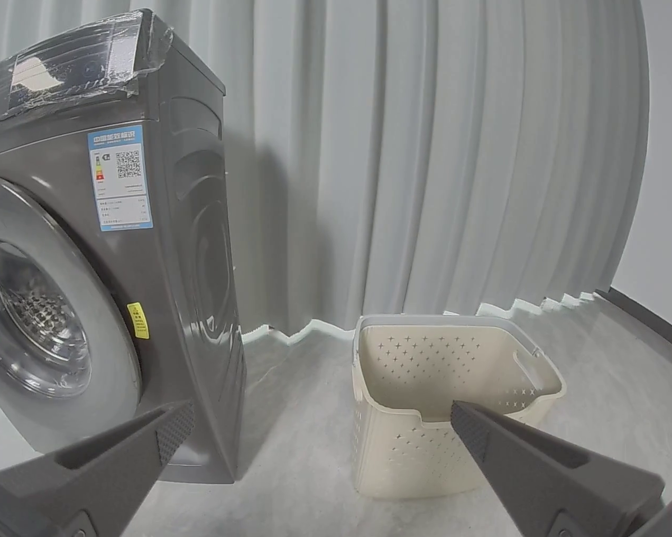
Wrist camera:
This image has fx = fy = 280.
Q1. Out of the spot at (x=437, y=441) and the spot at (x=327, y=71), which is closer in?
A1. The spot at (x=437, y=441)

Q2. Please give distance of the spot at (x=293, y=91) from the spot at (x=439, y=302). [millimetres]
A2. Around 971 mm

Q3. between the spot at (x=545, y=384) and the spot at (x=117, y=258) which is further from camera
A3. The spot at (x=545, y=384)

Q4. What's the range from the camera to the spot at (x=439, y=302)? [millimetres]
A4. Around 1146 mm

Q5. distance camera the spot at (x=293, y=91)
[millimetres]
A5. Around 699 mm

